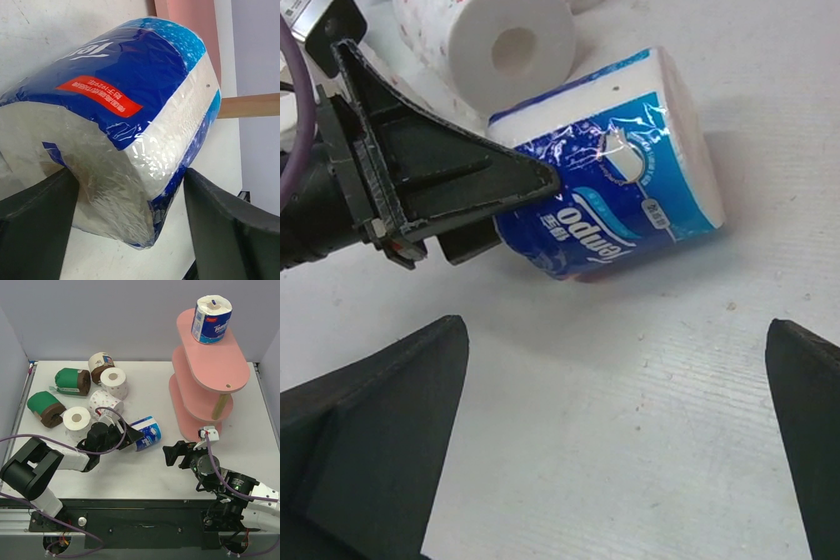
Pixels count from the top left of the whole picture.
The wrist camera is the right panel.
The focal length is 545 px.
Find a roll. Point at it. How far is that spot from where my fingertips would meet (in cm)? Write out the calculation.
Where the fingertips would meet: pixel (614, 330), depth: about 14.9 cm
Roll: pixel (613, 201), depth: about 27.8 cm
Forward = object depth - fingertip depth = 27.8 - 14.9 = 12.9 cm
Right of the fingertips: about -0.4 cm
Down from the fingertips: about -4.9 cm
Total distance = sqrt(forward^2 + right^2 + down^2) = sqrt(12.9^2 + (-0.4)^2 + (-4.9)^2) = 13.8 cm
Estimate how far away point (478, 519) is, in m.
0.331
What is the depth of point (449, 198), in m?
0.267
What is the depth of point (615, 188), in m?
0.275
